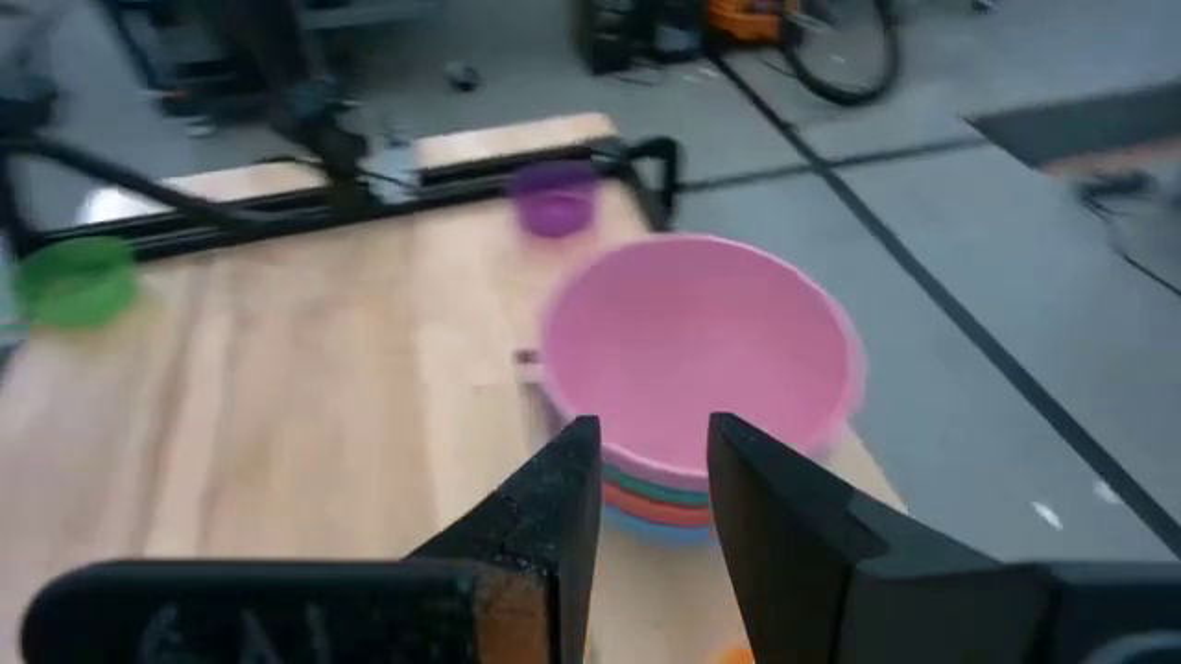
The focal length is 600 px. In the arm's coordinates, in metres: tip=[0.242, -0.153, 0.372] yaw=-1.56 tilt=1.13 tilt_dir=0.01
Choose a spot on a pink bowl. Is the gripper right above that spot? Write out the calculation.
Pink bowl: at (702, 360)
Going straight down, the gripper lands: below the image
Error right in the image: about 0.049 m
Error up in the image: about 0.158 m
Image right, in the arm's axes = (cos(yaw), sin(yaw)) = (cos(-1.56), sin(-1.56)) = (0.011, -1.000)
Image up, in the arm's axes = (-sin(yaw), cos(yaw)) = (1.000, 0.011)
Move = error right * image right + error up * image up = 0.049 * (0.011, -1.000) + 0.158 * (1.000, 0.011) = (0.159, -0.047) m
Goal = tip + move = (0.242, -0.153) + (0.159, -0.047) = (0.401, -0.200) m
Length of the move = sqrt(0.159^2 + (-0.047)^2) = 0.166 m
Lined up (within 0.02 m)? 0.166 >= 0.02, so no
